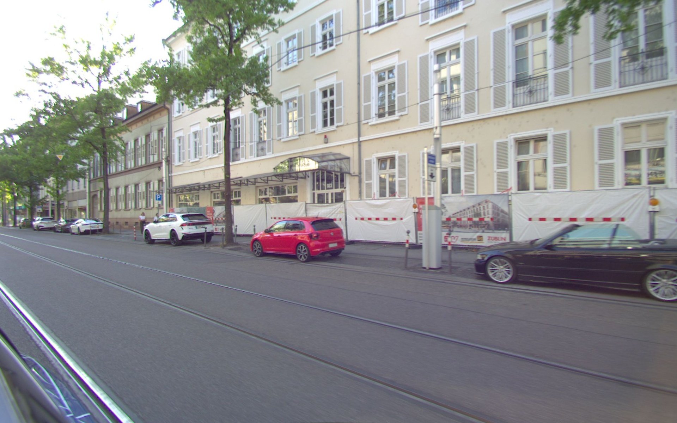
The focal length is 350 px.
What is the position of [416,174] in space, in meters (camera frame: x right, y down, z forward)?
(3.51, -1.46, 14.84)

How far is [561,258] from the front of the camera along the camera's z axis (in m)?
6.95

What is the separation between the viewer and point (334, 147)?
1783 cm

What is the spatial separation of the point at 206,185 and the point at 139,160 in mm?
15693

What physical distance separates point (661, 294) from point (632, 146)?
20.4 ft

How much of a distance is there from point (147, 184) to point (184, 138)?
328 inches

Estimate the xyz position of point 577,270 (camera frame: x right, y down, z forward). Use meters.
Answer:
(4.68, 1.13, 6.75)

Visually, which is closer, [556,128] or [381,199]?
[556,128]

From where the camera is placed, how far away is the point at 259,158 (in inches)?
859

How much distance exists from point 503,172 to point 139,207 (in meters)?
33.7

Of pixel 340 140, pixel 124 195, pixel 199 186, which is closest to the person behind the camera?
pixel 340 140

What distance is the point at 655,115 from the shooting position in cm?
988

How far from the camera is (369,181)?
16.4 m

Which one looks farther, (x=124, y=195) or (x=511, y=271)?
(x=124, y=195)

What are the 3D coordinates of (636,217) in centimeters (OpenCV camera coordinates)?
(819, 20, 951)

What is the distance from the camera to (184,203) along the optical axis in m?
29.3

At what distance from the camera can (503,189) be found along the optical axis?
41.0ft

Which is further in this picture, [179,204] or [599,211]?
[179,204]

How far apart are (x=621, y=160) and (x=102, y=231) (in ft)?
110

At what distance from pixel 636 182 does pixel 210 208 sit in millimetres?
22418

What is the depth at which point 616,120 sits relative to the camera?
10.4m

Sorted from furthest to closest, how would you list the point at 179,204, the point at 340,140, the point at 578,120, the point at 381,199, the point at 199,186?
the point at 179,204 > the point at 199,186 > the point at 340,140 > the point at 381,199 > the point at 578,120

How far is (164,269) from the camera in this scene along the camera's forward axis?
397 inches
